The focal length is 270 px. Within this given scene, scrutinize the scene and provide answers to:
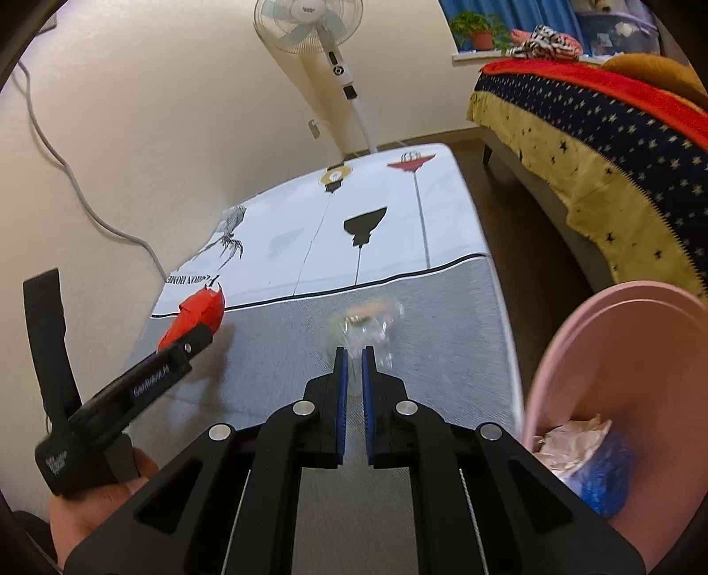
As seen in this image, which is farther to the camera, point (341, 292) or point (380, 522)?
point (341, 292)

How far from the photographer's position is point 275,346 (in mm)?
228

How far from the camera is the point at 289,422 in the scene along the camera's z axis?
7.1 cm

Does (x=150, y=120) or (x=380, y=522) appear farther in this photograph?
(x=150, y=120)

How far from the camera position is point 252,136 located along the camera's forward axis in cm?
66.8

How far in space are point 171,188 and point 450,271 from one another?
1.676 ft

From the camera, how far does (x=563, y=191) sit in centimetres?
36.6

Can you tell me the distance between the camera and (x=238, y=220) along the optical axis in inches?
19.52

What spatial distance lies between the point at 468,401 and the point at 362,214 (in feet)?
0.829

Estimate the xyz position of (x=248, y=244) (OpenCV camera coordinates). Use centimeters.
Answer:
(-16.5, -7.3, 40.2)

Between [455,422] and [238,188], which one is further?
[238,188]

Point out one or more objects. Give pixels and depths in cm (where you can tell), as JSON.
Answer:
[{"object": "pink bin", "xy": [620, 354]}, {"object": "blurred clear wrapper", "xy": [367, 322]}, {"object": "standing fan", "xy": [309, 26]}, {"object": "table", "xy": [283, 354], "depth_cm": 21.9}, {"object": "star-patterned bedspread", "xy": [597, 146]}]

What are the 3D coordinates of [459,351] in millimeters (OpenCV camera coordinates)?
(67, 38, 160)

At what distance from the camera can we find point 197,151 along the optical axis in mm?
472

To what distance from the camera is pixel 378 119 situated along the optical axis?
1.223m

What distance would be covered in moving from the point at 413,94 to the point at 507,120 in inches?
30.91

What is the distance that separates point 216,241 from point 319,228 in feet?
0.841

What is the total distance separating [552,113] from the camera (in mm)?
308
